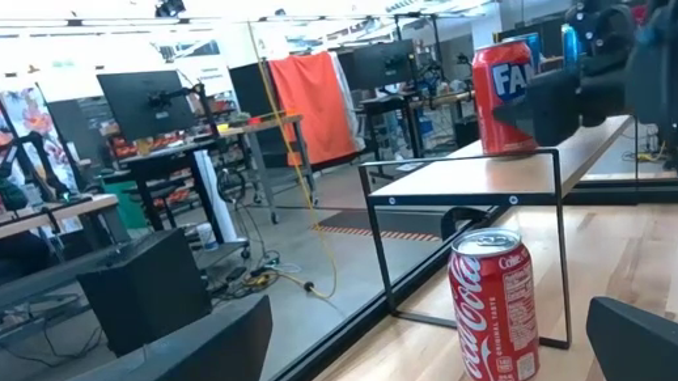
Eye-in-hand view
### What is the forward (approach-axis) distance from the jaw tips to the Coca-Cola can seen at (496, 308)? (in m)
0.183 metres

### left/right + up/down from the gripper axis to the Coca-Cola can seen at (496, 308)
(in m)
right: 0.067 metres, down: 0.100 metres

